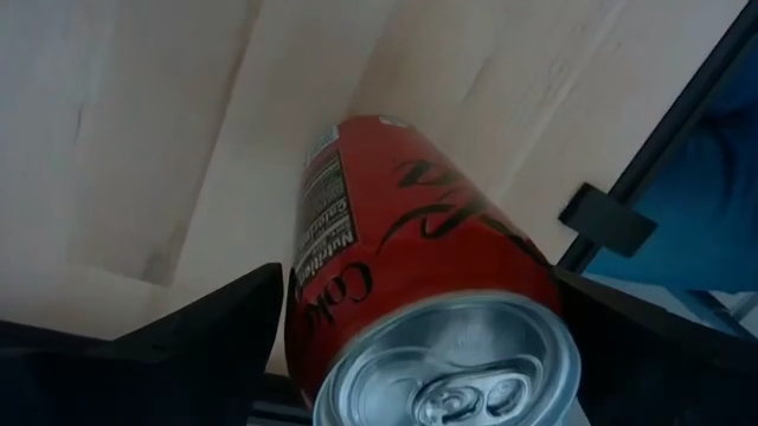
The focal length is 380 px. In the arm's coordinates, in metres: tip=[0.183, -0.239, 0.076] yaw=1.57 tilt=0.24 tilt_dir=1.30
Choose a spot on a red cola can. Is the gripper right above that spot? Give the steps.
Red cola can: at (413, 272)
Where the gripper would land: (417, 283)
Offset right in the picture ~ -0.010 m
Offset up in the picture ~ 0.023 m
Picture right, in the arm's axes = (cos(yaw), sin(yaw)) = (cos(1.57), sin(1.57)) = (0.001, 1.000)
Picture up, in the arm's axes = (-sin(yaw), cos(yaw)) = (-1.000, 0.001)
Move = offset right * picture right + offset up * picture up = -0.010 * (0.001, 1.000) + 0.023 * (-1.000, 0.001) = (-0.023, -0.010) m
Goal = tip + move = (0.183, -0.239) + (-0.023, -0.010) = (0.160, -0.249) m
Distance to move = sqrt((-0.023)**2 + (-0.010)**2) = 0.025 m
Lined up (within 0.02 m)? 0.025 >= 0.02, so no
